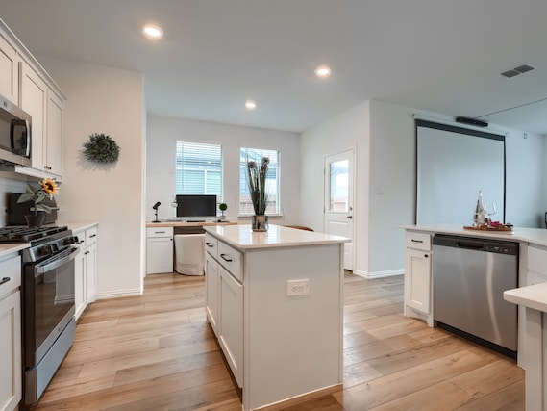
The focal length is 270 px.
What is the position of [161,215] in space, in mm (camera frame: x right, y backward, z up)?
(-2050, -5023, -175)

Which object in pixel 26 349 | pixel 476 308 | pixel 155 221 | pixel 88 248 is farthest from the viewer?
pixel 155 221

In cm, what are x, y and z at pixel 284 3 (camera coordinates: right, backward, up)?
(8, -215, 160)

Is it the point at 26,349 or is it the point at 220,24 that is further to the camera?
the point at 220,24

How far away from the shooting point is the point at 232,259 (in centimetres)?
166

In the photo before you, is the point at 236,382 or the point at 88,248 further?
the point at 88,248

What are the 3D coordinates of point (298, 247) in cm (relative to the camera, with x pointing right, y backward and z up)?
(14, -157, -24)

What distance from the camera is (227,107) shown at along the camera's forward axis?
4.46 m

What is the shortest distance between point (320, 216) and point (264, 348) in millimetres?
4030

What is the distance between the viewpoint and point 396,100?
4.18m

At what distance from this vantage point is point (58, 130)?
287 cm

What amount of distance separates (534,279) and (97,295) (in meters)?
4.02

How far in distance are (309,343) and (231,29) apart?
8.64 ft

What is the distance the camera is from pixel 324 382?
1640 millimetres

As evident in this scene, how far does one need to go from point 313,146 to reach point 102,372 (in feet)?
15.9

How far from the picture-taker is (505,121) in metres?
5.24

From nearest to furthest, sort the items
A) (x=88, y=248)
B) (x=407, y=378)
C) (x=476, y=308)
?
(x=407, y=378)
(x=476, y=308)
(x=88, y=248)

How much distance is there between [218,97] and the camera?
4.06 metres

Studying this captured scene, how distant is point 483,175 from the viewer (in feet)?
17.1

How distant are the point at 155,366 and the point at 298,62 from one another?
3157mm

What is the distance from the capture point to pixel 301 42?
267 cm

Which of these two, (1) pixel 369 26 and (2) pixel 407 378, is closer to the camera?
(2) pixel 407 378

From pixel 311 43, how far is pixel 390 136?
2274mm
